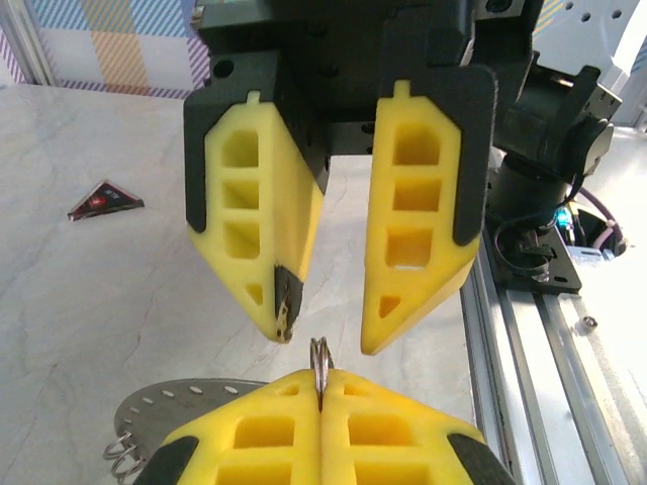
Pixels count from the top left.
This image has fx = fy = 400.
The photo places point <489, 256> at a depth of thirty-six centimetres.
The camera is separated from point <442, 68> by nine centimetres.
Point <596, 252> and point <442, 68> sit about thirty-eight centimetres from each other.
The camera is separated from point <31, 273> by thirty-three centimetres.
